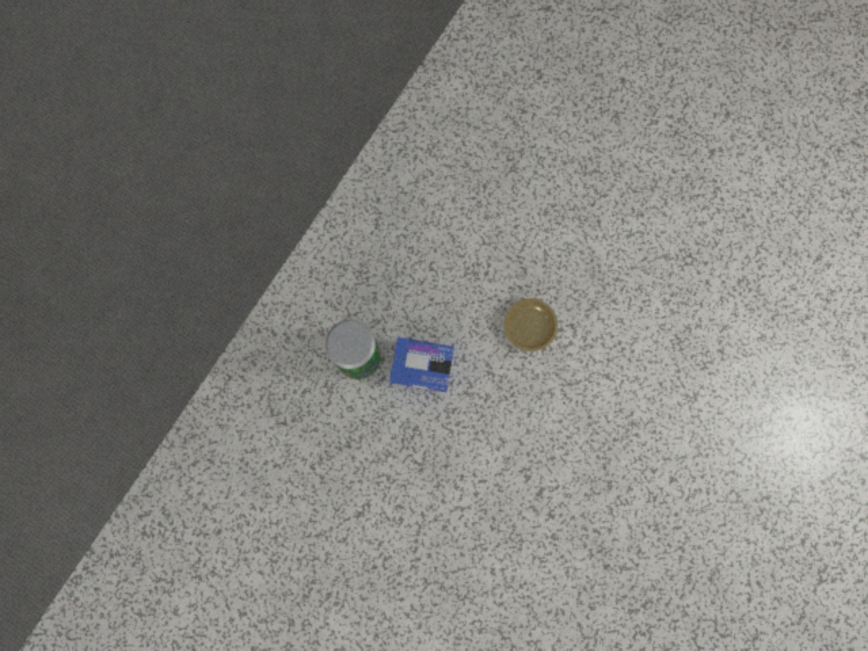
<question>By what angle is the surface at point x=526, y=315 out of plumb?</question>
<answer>approx. 88°</answer>
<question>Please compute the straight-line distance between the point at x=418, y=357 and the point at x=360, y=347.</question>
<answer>approx. 4.6 inches</answer>
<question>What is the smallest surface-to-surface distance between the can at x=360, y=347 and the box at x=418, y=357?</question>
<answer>approx. 0.8 inches</answer>
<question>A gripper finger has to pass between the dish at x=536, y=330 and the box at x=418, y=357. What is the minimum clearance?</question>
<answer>approx. 3.1 inches</answer>
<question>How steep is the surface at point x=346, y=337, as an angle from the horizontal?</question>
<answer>approx. 0°</answer>
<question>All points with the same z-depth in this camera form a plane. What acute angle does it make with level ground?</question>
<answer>approx. 11°</answer>
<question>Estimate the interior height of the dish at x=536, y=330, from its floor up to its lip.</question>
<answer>approx. 0.6 inches</answer>
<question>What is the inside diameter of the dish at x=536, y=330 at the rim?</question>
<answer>approx. 2.8 inches</answer>
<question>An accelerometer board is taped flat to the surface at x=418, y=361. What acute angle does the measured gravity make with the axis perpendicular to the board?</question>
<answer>approx. 0°</answer>
